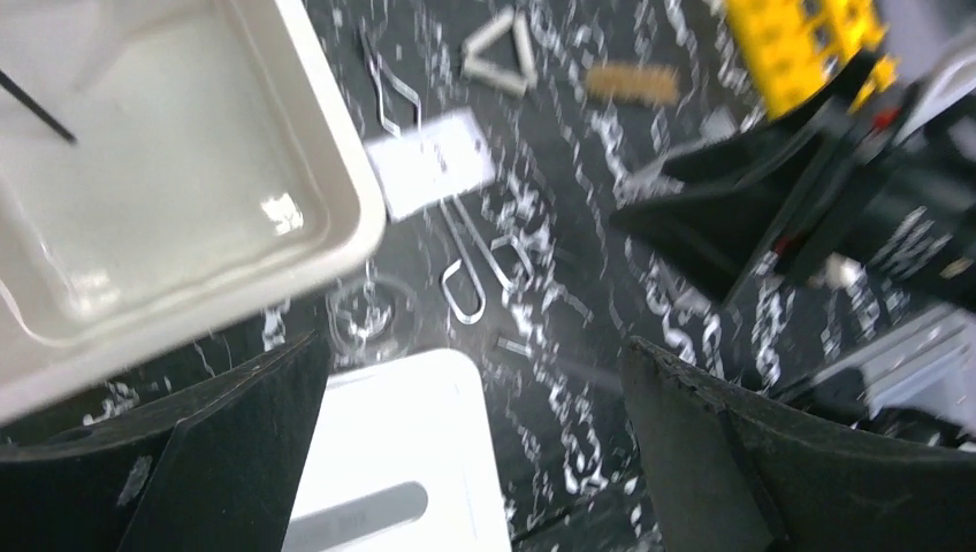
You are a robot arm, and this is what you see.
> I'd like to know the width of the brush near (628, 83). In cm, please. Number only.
3.1
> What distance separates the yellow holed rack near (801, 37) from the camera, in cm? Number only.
49.4
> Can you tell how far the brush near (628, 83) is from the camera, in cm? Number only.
43.0
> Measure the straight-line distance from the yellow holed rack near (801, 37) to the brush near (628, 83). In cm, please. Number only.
21.7
